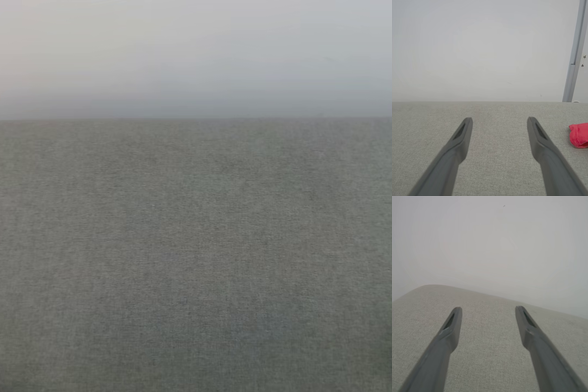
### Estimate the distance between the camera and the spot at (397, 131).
about 35.4cm

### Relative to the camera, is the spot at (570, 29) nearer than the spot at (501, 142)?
no

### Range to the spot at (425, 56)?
about 61.7cm

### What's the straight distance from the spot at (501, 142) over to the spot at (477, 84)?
about 40.4cm

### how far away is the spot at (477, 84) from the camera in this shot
about 65.3cm

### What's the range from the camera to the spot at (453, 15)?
about 53.1cm

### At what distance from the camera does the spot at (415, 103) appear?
about 51.6cm

